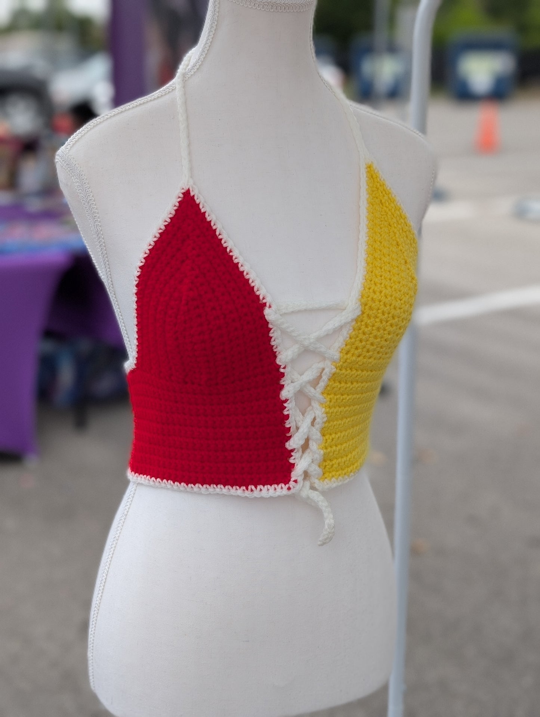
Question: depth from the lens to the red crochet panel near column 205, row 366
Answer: roughly 1.30 m

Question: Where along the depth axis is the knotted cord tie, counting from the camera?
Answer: roughly 1.33 m

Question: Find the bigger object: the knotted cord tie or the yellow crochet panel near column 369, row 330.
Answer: the yellow crochet panel

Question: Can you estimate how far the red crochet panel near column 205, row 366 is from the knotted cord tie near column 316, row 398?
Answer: roughly 0.13 m

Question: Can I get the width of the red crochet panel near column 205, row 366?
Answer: roughly 0.15 m

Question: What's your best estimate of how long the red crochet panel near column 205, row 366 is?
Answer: roughly 0.31 m

